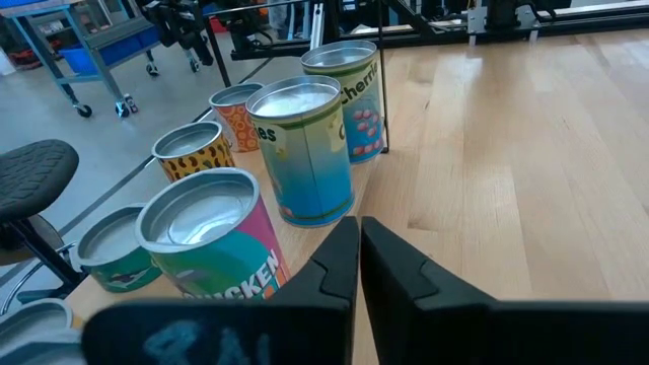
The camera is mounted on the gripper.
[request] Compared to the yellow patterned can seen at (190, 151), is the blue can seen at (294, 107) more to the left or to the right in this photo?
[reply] right
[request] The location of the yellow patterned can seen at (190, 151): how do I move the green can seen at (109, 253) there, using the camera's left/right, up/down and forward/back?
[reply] right by 4.0 cm, up by 8.2 cm, forward by 5.3 cm
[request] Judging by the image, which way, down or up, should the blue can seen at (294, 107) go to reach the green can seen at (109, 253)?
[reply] down
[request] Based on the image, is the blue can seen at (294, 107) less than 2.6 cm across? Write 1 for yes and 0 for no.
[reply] 0
